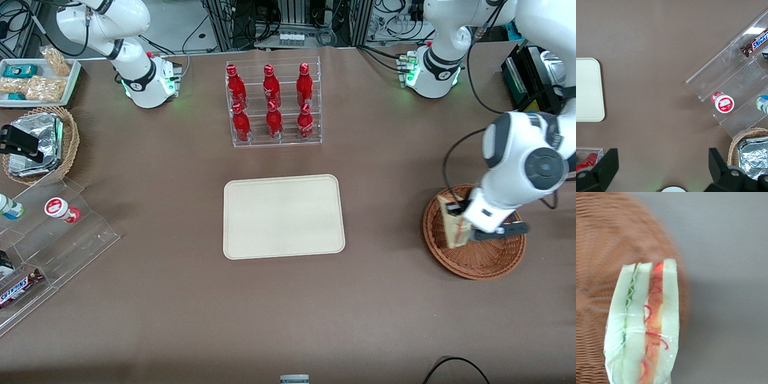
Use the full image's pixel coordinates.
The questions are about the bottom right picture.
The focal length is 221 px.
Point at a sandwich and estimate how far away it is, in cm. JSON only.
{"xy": [643, 340], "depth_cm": 12.9}
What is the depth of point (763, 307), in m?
0.32
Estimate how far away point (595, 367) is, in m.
0.34
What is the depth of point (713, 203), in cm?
28.5
